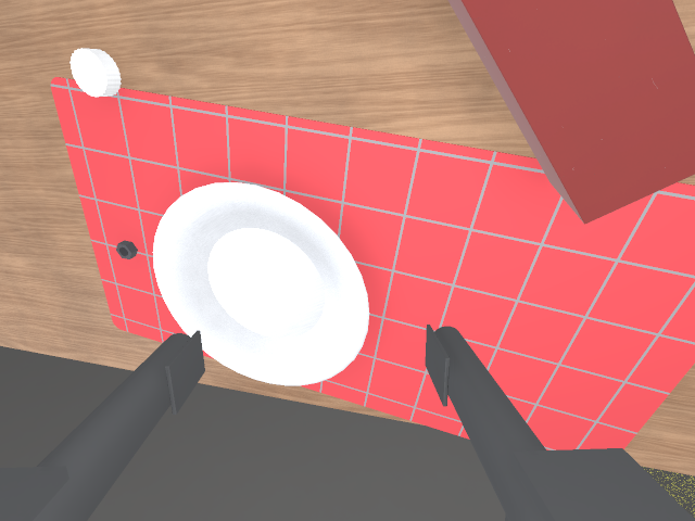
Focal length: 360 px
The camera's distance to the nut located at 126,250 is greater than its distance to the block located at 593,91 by 21.9 cm.
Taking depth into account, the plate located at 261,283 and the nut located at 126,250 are 15.1 cm apart.
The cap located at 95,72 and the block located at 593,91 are 32.4 cm apart.
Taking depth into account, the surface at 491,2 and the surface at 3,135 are 43.3 cm apart.
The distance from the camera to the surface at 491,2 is 13.9 cm.
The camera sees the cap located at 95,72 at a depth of 26.9 cm.
